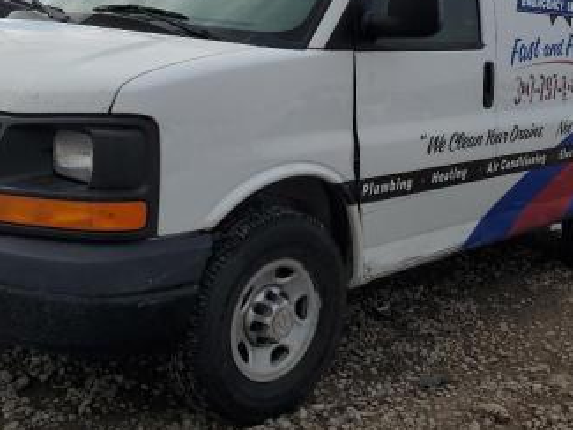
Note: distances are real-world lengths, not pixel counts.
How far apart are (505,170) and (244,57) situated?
1.87 m

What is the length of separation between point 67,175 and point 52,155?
9 centimetres

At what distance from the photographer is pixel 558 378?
13.6 feet

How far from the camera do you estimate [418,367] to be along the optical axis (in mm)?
4123

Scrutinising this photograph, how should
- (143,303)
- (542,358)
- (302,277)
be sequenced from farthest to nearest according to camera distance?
(542,358), (302,277), (143,303)

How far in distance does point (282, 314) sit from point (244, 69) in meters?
0.95

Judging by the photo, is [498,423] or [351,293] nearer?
[498,423]

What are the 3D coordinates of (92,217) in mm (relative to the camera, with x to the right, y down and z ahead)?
(-620, 6, 2803)

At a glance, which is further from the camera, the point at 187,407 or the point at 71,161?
the point at 187,407

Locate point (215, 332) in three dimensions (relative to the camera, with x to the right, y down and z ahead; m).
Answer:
(-0.24, 0.40, 3.06)

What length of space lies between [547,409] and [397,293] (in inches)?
54.9

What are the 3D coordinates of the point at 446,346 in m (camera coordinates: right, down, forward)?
(0.80, 0.65, 4.39)

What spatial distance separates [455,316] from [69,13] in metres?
2.58

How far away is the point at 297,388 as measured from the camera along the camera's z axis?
347cm

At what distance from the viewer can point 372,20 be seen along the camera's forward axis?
345 centimetres

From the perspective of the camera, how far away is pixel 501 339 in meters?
4.56

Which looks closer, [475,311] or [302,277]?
[302,277]

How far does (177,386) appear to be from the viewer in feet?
10.8

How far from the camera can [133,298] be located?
9.23 feet

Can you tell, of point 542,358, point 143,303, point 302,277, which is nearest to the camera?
point 143,303

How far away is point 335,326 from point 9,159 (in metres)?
1.45

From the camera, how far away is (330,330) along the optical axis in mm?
3534

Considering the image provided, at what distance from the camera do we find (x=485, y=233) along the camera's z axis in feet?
14.6
